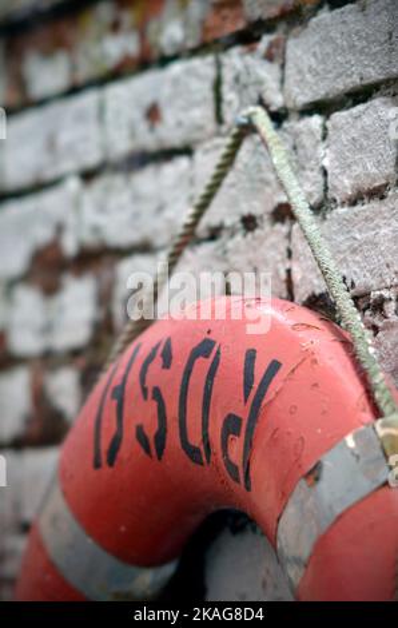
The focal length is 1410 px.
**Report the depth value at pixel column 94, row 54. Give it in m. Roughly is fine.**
The z-distance from the camera to pixel column 94, row 54 is 2.1 m.

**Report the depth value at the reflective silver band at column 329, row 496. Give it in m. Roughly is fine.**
The z-distance from the camera to the reflective silver band at column 329, row 496 is 1.3 m.

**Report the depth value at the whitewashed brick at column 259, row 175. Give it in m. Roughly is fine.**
The z-distance from the camera to the whitewashed brick at column 259, row 175 is 1.7 m.

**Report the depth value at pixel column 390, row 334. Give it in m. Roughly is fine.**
The z-distance from the camera to pixel column 390, row 334 is 1.5 m.

